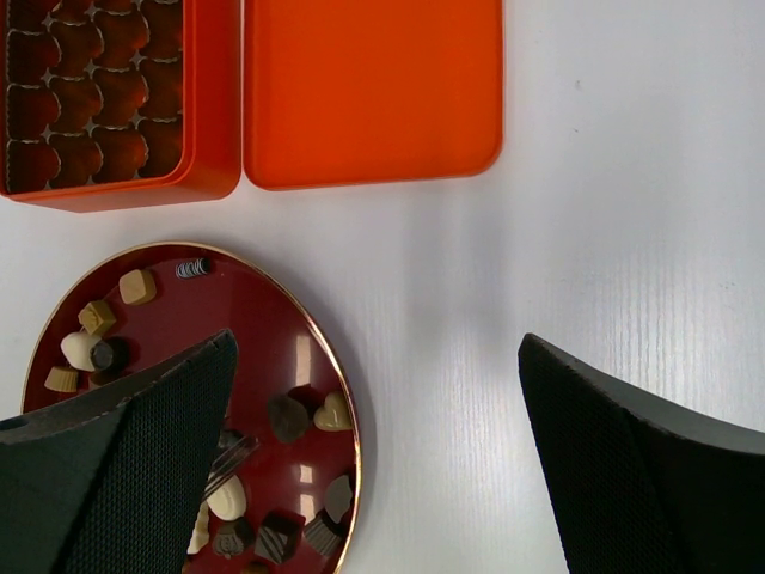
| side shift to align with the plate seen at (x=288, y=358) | 6.6 centimeters to the left |
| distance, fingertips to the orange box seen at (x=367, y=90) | 23.1 centimeters |
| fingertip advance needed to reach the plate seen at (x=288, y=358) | 9.3 centimeters |
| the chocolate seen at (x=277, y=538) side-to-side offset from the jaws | 7.0 centimeters to the left |
